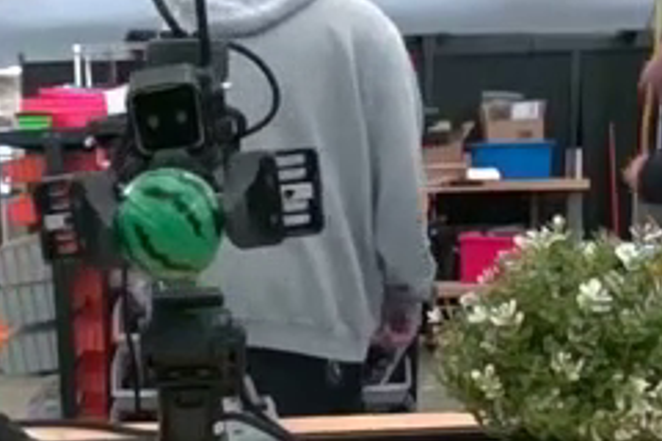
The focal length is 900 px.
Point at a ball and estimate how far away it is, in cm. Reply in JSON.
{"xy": [169, 213], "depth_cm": 47.6}
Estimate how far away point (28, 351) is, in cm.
273.6
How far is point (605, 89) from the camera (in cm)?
359.0
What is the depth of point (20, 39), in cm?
481.6
